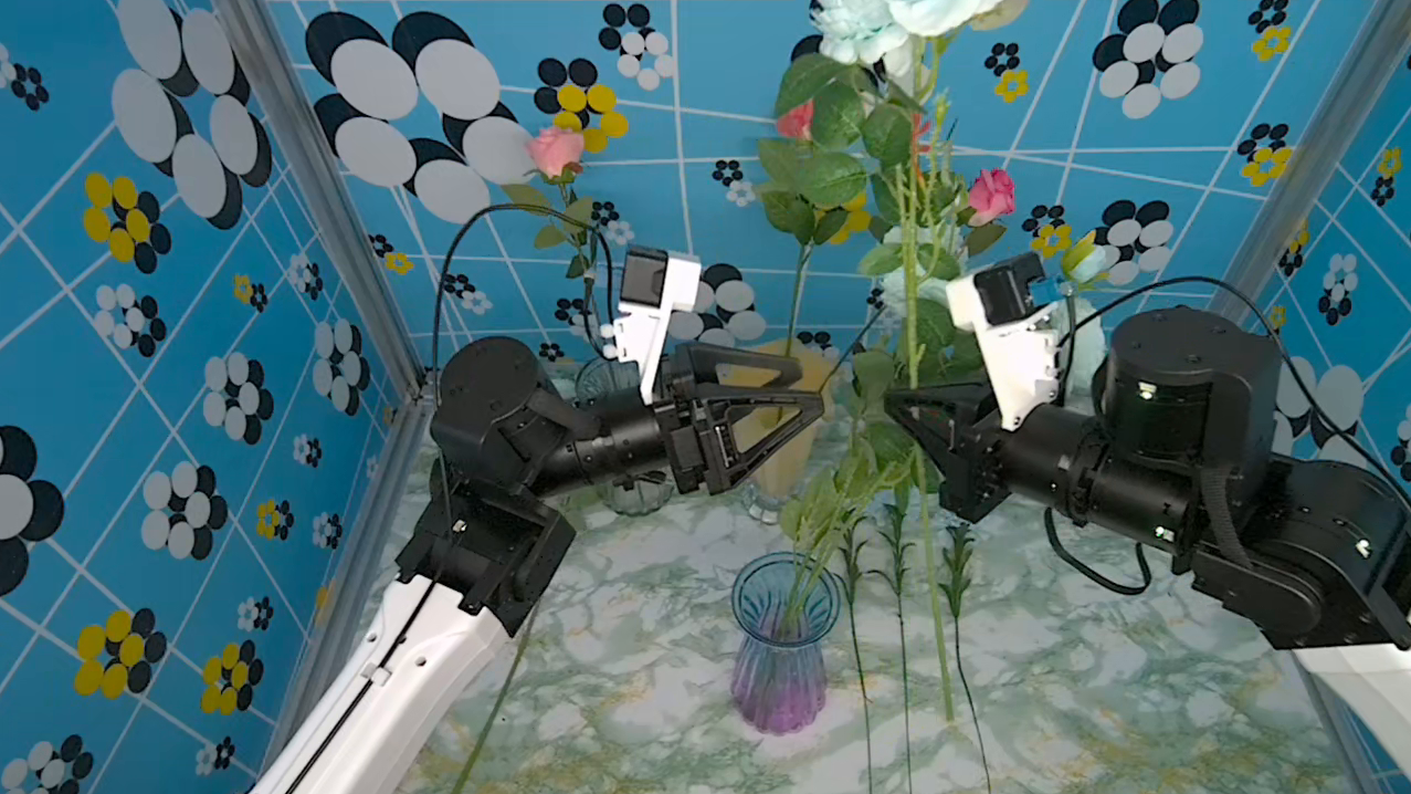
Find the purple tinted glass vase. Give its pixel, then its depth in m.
(788, 604), 0.780 m
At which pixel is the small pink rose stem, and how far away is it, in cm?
(992, 194), 78.8 cm
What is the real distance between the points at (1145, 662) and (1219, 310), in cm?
52.7
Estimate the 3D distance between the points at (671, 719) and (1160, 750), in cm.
53.1
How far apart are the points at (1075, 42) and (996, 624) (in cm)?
66.3
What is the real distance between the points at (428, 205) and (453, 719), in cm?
63.7
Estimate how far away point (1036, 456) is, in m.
0.458
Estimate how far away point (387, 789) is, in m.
0.443
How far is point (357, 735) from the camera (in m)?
0.425
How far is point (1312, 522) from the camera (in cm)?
36.9
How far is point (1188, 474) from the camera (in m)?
0.398
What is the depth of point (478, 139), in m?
0.972
